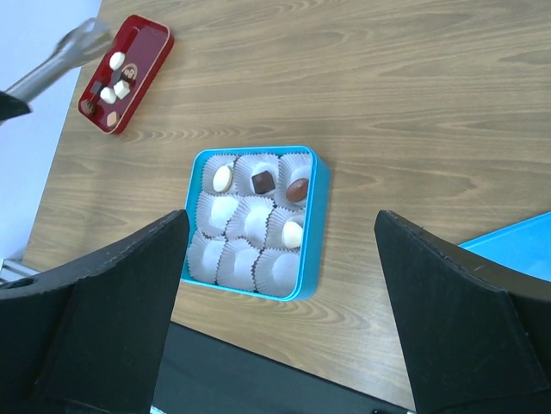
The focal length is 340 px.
Depth reading at the point at x=92, y=387? Approximately 8.5 cm.
Tell me the distance from the viewpoint to the point at x=139, y=183. Approximately 60.5 cm.
I need to know which of the point at x=289, y=64 and the point at x=294, y=394 is farther from the camera. The point at x=289, y=64.
Tell me the distance from the viewpoint to the point at x=492, y=198. Approximately 35.5 cm.
Please determine how far apart the point at x=92, y=387 and the point at x=309, y=314 are. Approximately 35.4 cm.
In three-dimensional space, how far apart are the point at x=492, y=198 and the point at x=294, y=394? Approximately 31.7 cm.
How far away does the point at x=291, y=159 sit from the point where this was shot? Approximately 44.6 cm.
